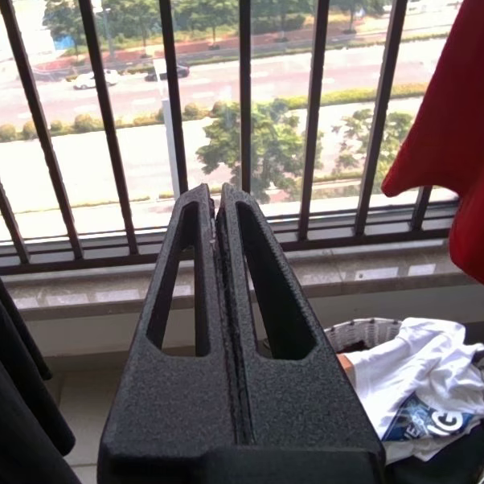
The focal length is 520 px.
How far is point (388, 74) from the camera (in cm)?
96.9
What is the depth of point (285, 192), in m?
1.170
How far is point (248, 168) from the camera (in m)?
1.102
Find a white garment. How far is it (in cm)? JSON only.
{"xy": [419, 384], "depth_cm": 90.4}
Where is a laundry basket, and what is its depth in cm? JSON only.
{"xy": [372, 330], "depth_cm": 102.1}
